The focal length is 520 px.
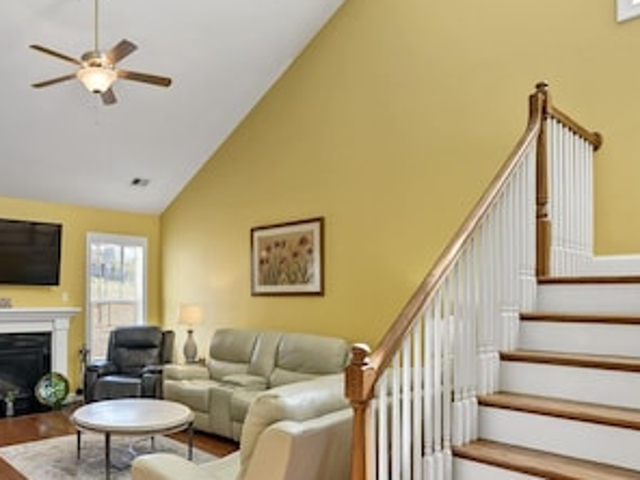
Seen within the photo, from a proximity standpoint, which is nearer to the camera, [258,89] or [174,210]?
[258,89]

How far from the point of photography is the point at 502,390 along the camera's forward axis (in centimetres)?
276

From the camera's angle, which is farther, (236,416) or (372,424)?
(236,416)

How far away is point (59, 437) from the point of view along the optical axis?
4.37 meters

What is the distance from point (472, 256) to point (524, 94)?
2165 millimetres

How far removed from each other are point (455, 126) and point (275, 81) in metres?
2.17

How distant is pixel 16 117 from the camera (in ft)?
15.3

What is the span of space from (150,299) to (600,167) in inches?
207

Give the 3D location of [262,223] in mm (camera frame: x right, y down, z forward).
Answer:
(-708, -161, 5983)

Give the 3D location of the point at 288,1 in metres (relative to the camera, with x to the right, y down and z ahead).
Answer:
(-0.37, -2.09, 5.05)

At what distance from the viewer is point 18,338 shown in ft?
17.9

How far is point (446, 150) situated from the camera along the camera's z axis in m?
4.67

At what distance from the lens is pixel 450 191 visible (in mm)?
4621

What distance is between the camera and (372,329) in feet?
16.4

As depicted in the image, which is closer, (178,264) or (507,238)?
(507,238)

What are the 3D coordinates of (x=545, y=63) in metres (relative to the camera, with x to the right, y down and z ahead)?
(1.42, -1.15, 4.30)

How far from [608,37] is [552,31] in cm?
35

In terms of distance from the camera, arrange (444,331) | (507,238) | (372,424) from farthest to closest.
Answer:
(507,238) → (444,331) → (372,424)

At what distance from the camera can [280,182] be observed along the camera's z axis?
5.85 m

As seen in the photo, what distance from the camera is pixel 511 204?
2966 millimetres

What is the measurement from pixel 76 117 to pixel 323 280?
2.99m

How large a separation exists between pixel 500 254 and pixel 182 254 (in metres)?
4.88

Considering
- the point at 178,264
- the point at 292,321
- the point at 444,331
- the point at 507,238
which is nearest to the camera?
the point at 444,331
